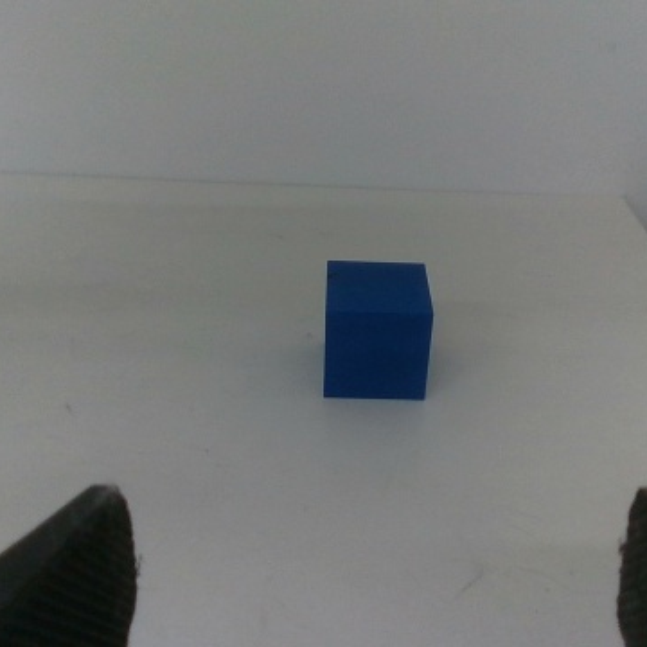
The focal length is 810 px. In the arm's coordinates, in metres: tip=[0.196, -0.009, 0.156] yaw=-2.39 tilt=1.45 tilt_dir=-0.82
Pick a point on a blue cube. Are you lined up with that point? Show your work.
Blue cube: at (378, 331)
Spot straight below the gripper: below the picture
Gap right in the picture: about 0.014 m
Gap up in the picture: about 0.247 m
Picture right, in the arm's axes = (cos(yaw), sin(yaw)) = (cos(-2.39), sin(-2.39)) = (-0.731, -0.683)
Picture up, in the arm's axes = (-sin(yaw), cos(yaw)) = (0.683, -0.731)
Move = gap right * picture right + gap up * picture up = 0.014 * (-0.731, -0.683) + 0.247 * (0.683, -0.731) = (0.158, -0.190) m
New position = tip + move = (0.196, -0.009) + (0.158, -0.190) = (0.354, -0.199) m
Length of the move = sqrt(0.158^2 + (-0.190)^2) = 0.247 m
Lined up (within 0.02 m)? 0.247 >= 0.02, so no
